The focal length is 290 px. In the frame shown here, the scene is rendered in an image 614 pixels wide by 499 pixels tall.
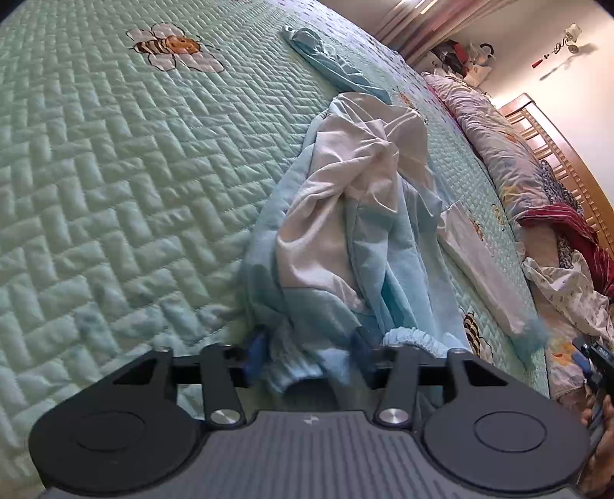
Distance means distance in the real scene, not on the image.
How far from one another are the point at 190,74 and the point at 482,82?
8.583 feet

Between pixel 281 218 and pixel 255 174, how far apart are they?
0.192 ft

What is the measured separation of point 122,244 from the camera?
5.30 inches

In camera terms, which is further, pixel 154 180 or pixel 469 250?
pixel 469 250

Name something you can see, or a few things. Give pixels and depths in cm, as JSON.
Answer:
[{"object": "mint quilted bedspread", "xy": [114, 172], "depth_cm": 14.4}]

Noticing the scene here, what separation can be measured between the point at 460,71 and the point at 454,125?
1.341 metres

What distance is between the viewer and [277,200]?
190 mm

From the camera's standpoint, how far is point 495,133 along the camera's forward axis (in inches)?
37.82

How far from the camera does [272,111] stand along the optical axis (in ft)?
0.886

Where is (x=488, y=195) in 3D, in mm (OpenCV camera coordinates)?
(552, -220, 752)

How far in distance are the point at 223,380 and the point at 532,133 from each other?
202.0cm

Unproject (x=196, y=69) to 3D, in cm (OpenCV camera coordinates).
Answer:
(-12.0, -20.6, 23.2)

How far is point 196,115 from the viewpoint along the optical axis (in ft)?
0.673

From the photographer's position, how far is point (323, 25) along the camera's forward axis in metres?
0.682

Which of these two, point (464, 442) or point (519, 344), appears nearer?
point (464, 442)

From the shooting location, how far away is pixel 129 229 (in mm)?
140

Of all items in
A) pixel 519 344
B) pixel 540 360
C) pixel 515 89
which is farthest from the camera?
pixel 515 89

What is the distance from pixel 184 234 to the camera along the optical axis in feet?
0.528
